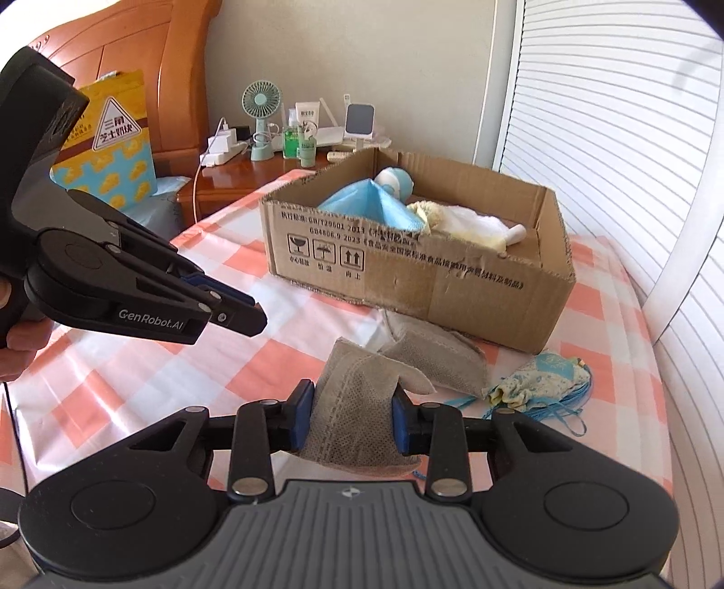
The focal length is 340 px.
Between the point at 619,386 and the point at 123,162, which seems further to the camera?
the point at 123,162

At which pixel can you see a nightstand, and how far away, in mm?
(235, 181), 647 mm

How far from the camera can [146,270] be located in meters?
0.126

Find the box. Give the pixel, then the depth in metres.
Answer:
(453,290), 0.232 metres

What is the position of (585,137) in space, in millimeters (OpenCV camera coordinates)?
(424, -316, 451)

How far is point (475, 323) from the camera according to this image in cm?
24.0

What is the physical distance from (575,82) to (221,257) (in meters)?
0.699

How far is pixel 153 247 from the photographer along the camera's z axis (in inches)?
6.41

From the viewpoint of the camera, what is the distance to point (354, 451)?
0.130 meters

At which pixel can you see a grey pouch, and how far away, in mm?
[353,408], 135 mm

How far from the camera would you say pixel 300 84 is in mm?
799

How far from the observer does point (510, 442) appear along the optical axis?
0.076 metres

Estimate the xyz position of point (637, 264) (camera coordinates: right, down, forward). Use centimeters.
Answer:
(40.6, -6.6, 35.4)

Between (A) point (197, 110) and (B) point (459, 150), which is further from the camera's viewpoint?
(B) point (459, 150)

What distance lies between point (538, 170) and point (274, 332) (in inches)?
27.91

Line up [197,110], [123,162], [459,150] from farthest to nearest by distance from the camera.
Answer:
[459,150]
[197,110]
[123,162]

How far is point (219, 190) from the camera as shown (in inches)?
24.33

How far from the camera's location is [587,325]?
267 millimetres

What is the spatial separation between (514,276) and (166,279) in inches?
7.90

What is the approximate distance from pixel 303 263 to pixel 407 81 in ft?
2.664
